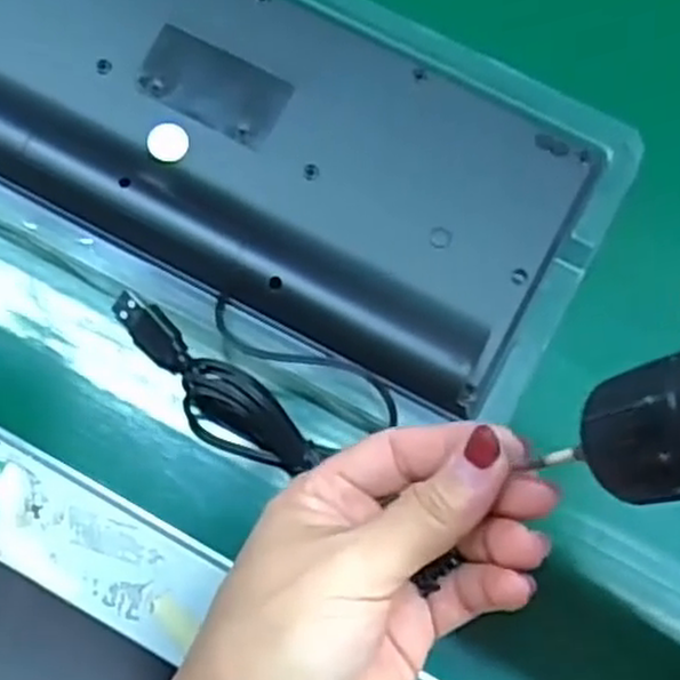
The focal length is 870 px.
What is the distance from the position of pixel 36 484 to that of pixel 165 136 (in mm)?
146

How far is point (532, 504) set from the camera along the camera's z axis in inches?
10.42

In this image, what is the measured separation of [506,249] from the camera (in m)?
0.351

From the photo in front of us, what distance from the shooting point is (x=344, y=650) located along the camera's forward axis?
242 millimetres

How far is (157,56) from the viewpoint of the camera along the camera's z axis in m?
0.362

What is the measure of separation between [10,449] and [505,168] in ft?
0.736

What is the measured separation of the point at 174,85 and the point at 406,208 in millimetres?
106

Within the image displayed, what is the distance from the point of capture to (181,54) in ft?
1.190

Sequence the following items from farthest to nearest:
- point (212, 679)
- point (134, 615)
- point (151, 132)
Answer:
point (151, 132), point (134, 615), point (212, 679)

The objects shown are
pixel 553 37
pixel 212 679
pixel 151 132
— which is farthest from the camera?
pixel 553 37

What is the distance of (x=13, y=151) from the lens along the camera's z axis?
1.087 ft

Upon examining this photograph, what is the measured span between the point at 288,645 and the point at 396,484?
72mm

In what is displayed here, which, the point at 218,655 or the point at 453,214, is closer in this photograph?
the point at 218,655

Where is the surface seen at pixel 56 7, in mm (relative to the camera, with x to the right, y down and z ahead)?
(-116, -135, 362)

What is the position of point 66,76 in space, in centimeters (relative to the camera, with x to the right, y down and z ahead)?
(-11.0, -10.5, 35.2)

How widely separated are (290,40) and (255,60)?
0.66 inches

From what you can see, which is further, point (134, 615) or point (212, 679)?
point (134, 615)

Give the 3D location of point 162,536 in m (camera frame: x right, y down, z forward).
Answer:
(-0.068, 0.075, 0.322)

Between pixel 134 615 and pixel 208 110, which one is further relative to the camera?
pixel 208 110

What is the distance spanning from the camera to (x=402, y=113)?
14.26 inches

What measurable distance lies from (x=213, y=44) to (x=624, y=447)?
24.2 centimetres

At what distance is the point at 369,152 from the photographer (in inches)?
14.01

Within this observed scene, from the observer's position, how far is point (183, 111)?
1.165 ft
